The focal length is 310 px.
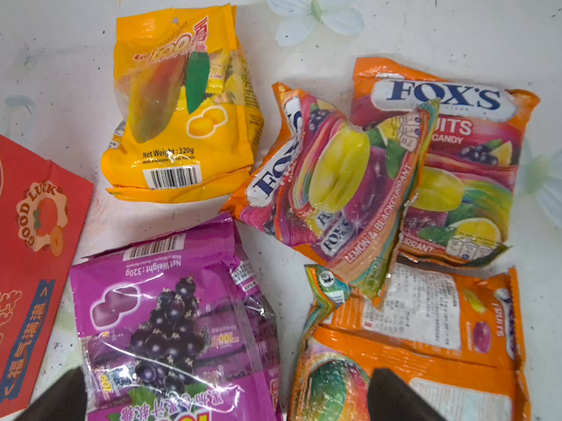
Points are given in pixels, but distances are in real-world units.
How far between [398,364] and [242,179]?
0.572ft

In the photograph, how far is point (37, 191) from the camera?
23.3 centimetres

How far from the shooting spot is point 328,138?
0.214 m

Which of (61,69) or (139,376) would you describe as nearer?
(139,376)

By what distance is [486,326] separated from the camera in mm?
227

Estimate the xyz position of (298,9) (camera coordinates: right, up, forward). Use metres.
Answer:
(0.016, 0.202, 0.343)

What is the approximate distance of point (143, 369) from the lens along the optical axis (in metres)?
0.199

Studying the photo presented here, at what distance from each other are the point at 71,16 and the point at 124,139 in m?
0.274

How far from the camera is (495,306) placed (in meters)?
0.234

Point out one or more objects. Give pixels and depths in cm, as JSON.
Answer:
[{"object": "orange-and-white packet", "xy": [418, 348], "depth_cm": 22.2}, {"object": "yellow packet", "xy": [180, 106], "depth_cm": 25.0}, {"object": "purple grape packet", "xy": [176, 323], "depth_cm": 21.2}]

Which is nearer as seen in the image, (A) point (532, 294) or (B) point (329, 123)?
(B) point (329, 123)

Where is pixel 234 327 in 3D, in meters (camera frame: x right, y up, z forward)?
(-0.034, -0.077, 0.217)

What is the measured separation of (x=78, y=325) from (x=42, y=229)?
0.095 m

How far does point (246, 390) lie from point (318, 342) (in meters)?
0.062

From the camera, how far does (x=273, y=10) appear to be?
1.133 feet

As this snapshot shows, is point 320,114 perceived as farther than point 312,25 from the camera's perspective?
No

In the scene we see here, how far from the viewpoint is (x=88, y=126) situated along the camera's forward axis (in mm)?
329

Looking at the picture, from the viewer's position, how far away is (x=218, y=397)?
19.6cm
